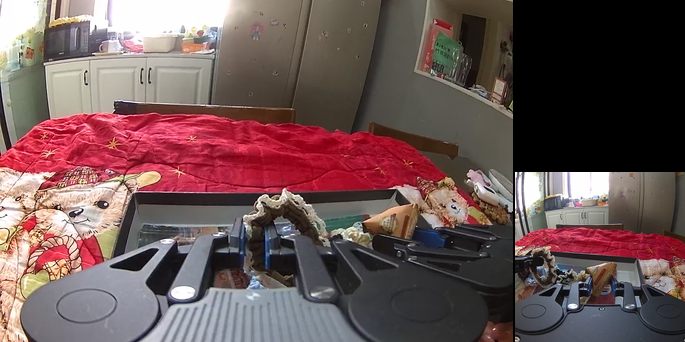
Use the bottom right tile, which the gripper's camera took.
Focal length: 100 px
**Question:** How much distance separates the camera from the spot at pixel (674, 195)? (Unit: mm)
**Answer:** Roughly 801 mm.

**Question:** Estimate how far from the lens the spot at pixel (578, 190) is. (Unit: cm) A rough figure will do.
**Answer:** Roughly 175 cm.

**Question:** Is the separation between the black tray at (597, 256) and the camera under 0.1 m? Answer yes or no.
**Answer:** No.

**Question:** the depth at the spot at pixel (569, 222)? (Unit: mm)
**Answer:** Roughly 1718 mm.

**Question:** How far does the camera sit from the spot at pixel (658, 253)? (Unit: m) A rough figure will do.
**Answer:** Roughly 0.29 m.

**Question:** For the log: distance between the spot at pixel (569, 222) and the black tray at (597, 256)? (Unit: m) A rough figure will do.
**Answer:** Roughly 1.72 m.

